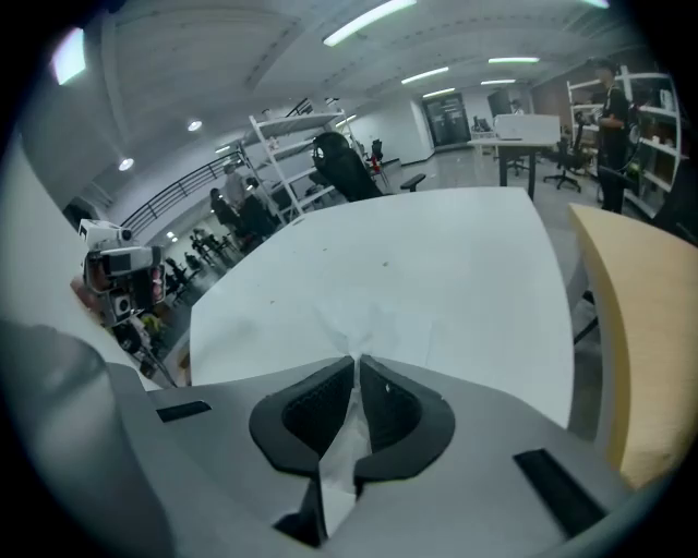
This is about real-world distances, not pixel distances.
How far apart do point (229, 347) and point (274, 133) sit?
9.701 ft

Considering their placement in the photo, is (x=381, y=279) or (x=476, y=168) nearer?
(x=381, y=279)

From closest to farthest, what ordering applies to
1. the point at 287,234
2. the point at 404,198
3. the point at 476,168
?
the point at 404,198, the point at 287,234, the point at 476,168

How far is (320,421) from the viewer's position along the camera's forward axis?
69 millimetres

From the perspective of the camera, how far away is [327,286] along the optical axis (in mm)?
223

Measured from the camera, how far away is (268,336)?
190mm

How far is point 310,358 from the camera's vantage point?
146mm

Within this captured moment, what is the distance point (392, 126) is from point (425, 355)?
6.51 meters

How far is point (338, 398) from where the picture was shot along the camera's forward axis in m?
0.09

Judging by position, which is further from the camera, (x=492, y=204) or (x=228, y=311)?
(x=228, y=311)

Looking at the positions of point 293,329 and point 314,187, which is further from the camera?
point 314,187

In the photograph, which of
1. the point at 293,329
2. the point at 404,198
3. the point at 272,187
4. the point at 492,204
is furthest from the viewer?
the point at 272,187

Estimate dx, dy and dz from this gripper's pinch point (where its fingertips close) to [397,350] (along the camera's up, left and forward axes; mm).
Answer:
(-7, -40, 20)

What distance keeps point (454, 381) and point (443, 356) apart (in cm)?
2.3

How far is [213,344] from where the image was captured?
22.4 cm

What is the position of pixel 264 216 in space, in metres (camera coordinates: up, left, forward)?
(1.215, 1.854, 2.942)

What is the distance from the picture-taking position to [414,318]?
13.8 centimetres

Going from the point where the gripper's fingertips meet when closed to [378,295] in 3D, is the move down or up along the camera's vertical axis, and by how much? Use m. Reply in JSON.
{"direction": "up", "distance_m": 0.033}

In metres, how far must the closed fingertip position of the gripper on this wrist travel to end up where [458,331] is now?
0.09

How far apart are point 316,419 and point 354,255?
0.22 meters

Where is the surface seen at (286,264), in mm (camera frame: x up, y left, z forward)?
(27, 153, 340)

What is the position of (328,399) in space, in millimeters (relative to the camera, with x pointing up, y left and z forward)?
(-67, 16, 78)

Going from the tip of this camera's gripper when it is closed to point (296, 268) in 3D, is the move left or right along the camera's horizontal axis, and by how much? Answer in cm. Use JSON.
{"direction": "left", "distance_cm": 11.0}

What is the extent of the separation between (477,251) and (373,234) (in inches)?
6.73

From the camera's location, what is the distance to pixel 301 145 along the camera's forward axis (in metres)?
1.91

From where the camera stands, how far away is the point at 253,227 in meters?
2.95

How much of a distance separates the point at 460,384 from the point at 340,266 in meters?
0.20
